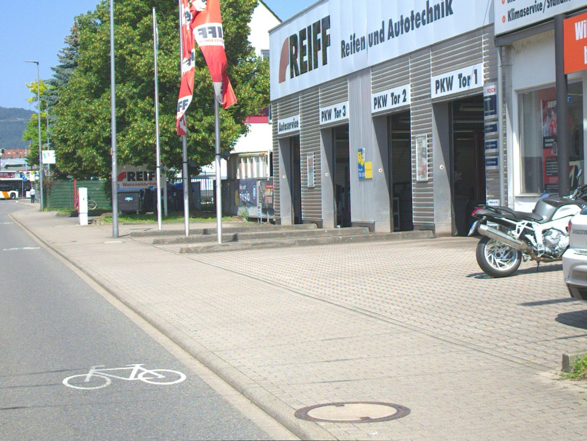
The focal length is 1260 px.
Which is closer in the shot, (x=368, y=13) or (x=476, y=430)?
(x=476, y=430)

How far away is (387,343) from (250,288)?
633 cm

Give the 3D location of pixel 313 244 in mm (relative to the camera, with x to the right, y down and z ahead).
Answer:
(440, 537, 27782)

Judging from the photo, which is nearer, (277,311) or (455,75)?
(277,311)

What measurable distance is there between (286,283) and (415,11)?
1324 centimetres

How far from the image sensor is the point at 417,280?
57.3 ft

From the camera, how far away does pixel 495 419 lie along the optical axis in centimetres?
781

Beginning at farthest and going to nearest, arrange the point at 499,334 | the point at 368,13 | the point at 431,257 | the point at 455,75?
1. the point at 368,13
2. the point at 455,75
3. the point at 431,257
4. the point at 499,334

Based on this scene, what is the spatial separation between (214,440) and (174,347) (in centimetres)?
432

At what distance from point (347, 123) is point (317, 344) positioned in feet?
80.8

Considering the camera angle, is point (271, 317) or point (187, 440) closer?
point (187, 440)

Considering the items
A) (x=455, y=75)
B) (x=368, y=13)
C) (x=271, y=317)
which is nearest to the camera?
(x=271, y=317)

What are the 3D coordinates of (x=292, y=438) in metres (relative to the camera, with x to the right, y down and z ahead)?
(0.00, 1.33, 7.72)

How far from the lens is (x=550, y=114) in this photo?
2433 centimetres

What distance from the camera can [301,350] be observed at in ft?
36.9

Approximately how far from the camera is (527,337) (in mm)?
11345

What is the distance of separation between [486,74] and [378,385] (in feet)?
57.0

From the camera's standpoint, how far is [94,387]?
9873 mm

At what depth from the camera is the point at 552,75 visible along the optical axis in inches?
907

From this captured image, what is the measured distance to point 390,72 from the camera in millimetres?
32000

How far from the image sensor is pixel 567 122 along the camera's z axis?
23.5 metres

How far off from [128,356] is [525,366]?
3755 millimetres

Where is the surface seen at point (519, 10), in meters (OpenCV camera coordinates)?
(4.24, -3.91, 23.58)
